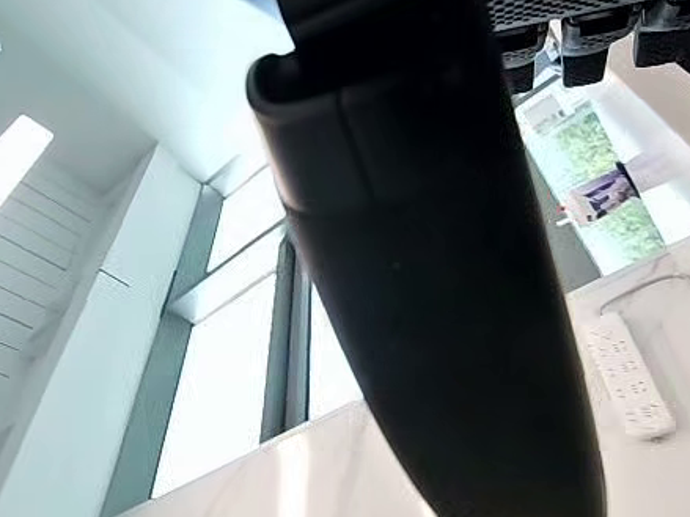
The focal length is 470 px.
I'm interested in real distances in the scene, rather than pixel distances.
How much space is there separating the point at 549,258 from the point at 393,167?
0.071ft

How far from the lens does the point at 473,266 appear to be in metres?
0.050

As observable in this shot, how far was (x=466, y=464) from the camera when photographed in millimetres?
61

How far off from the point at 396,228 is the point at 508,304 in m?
0.015

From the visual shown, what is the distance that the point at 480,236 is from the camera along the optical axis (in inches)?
1.92

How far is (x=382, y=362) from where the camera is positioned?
5.7 cm

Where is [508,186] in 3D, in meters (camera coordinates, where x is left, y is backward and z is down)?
(-0.017, -0.047, -0.008)

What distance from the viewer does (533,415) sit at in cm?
5.7

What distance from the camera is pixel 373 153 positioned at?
1.83 inches

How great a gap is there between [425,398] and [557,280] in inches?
0.83

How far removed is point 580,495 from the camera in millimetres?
61

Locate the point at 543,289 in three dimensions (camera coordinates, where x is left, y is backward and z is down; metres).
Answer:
(-0.022, -0.052, 0.004)

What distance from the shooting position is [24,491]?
193.6 cm

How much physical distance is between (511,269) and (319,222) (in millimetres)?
22

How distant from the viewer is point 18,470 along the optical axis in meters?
1.952

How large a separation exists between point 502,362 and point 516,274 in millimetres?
11

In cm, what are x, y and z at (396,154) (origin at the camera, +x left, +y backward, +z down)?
(-0.5, -4.6, -1.0)
